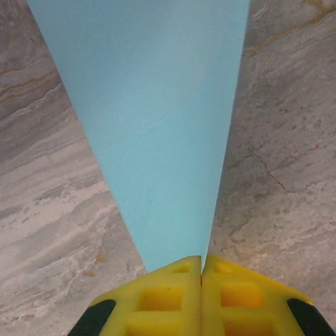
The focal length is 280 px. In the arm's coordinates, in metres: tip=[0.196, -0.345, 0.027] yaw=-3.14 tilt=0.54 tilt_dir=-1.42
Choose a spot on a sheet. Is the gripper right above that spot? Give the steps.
Sheet: at (158, 126)
Where the gripper would land: (202, 263)
Error right in the image ≈ -0.016 m
Error up in the image ≈ 0.052 m
Image right, in the arm's axes = (cos(yaw), sin(yaw)) = (cos(-3.14), sin(-3.14)) = (-1.000, -0.002)
Image up, in the arm's axes = (-sin(yaw), cos(yaw)) = (0.002, -1.000)
Move = error right · image right + error up · image up = -0.016 · (-1.000, -0.002) + 0.052 · (0.002, -1.000) = (0.016, -0.052) m
New position = tip + move = (0.196, -0.345) + (0.016, -0.052) = (0.212, -0.397) m
Distance to move = √(0.016² + (-0.052)²) = 0.054 m
Lined up (within 0.02 m)? 0.054 ≥ 0.02, so no
